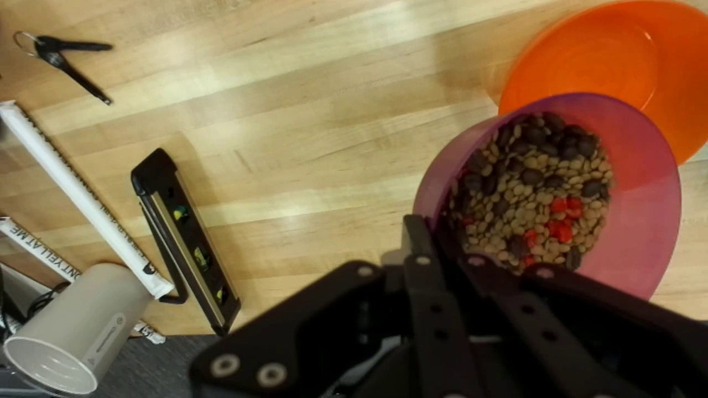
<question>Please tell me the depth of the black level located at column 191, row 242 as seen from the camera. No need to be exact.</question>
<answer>0.41 meters.</answer>
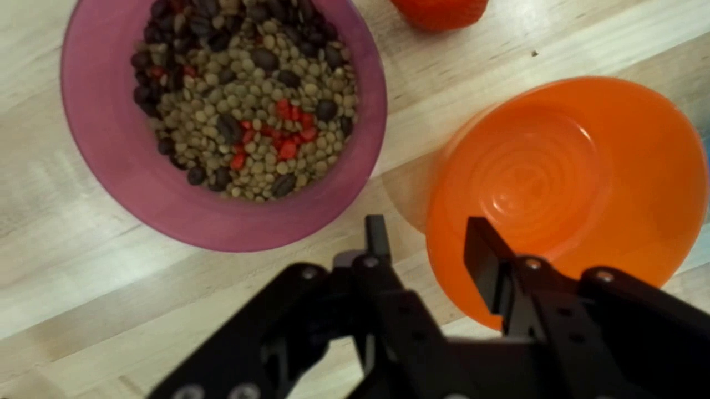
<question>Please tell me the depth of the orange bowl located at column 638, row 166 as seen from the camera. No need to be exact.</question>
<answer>0.20 meters.</answer>
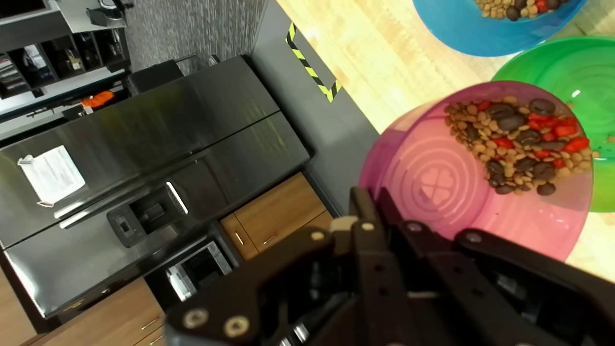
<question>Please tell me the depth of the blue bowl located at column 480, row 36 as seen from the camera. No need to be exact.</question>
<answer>0.25 meters.</answer>
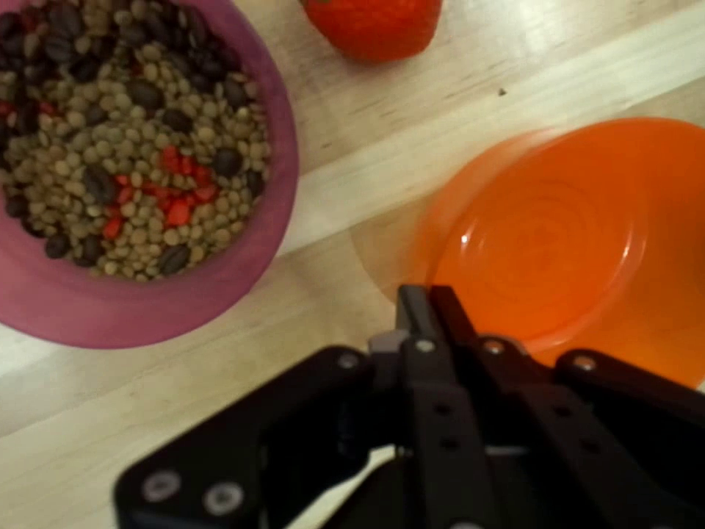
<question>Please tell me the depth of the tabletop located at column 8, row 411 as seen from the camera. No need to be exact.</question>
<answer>0.23 meters.</answer>
